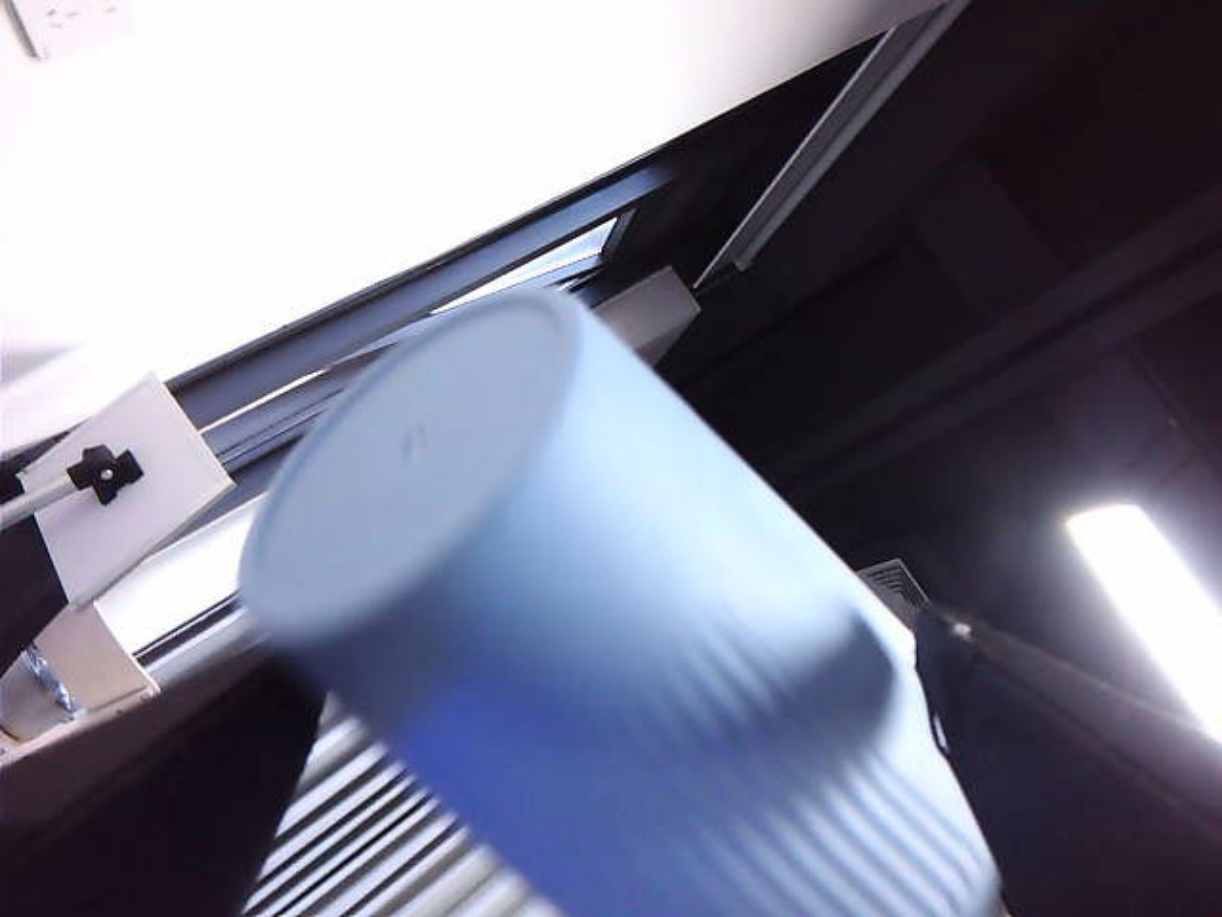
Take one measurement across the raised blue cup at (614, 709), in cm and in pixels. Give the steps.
Actual size ≈ 6.3 cm
Edge pixels: (487, 843), (798, 517)
Size in pixels = √((798 − 487)² + (843 − 517)²) = 451 px
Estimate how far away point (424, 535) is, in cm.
10.2
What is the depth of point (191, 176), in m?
0.939
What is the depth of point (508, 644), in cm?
10.3
